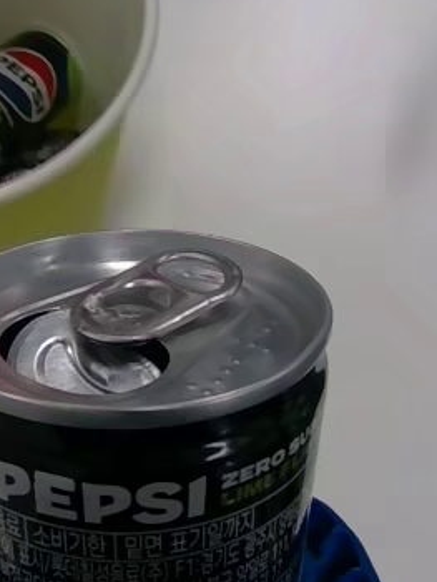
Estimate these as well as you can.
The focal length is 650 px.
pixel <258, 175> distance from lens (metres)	0.521
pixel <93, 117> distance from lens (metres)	0.381
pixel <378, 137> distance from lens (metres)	0.552
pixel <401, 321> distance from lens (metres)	0.499
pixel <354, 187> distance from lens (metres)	0.532
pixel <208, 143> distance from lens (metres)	0.524
